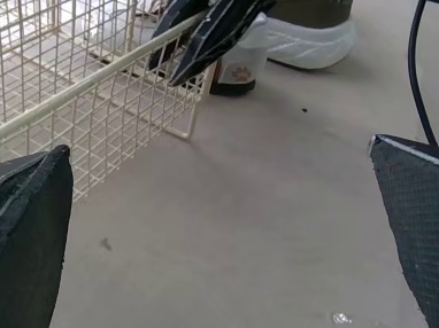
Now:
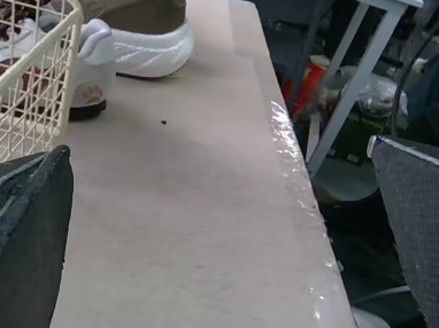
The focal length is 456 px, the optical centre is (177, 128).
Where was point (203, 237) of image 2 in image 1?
[309, 214]
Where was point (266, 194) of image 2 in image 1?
hidden
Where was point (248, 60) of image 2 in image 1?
[417, 64]
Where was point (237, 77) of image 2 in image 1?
[397, 80]
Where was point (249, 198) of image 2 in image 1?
[369, 193]
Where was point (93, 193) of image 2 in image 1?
[222, 156]
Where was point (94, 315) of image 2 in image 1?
[195, 246]
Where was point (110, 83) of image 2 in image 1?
[260, 67]
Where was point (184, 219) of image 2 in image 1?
[296, 195]
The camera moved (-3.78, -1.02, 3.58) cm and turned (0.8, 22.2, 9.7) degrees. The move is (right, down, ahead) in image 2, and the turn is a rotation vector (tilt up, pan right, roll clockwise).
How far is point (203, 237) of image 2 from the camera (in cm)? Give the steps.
Same point in image 1: (309, 214)
Lens distortion: small
Corrected for the turn = (309, 214) rotated by (-0.8, -22.2, -9.7) degrees = (142, 209)
Shift in x = 142 - 203 = -61 px
Pixels from centre = 142 - 177 = -35 px
Depth = (focal length * move right - pixels from centre * move ahead) / shift = (456 * (-3.78) - (-35) * 3.58) / (-61) = (-1723.68 - (-125.3)) / (-61) = -1598.38 / (-61) = 26.2 cm
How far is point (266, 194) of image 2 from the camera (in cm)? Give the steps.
Same point in image 1: hidden, so can't triangulate
Depth by eye ~ 31.6 cm
